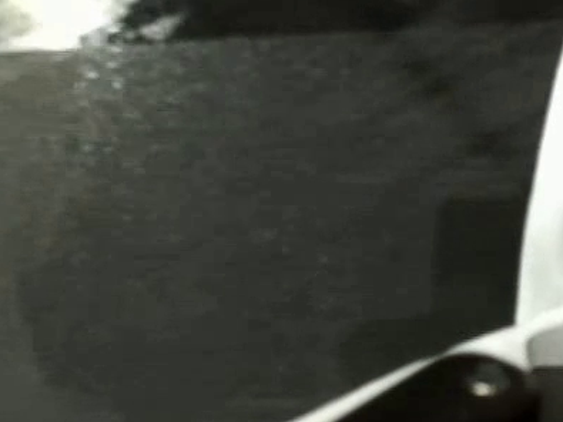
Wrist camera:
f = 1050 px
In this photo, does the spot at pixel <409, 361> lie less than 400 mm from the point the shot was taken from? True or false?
True.
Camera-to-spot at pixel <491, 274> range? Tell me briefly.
168 mm or so.
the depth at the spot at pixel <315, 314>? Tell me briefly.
About 175 mm.
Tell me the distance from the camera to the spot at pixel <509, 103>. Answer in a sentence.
It's 159 mm away.
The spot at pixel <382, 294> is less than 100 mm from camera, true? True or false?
False.
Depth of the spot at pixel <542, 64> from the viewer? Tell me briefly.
157 mm.
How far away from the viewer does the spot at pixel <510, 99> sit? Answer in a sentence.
It's 159 mm away.
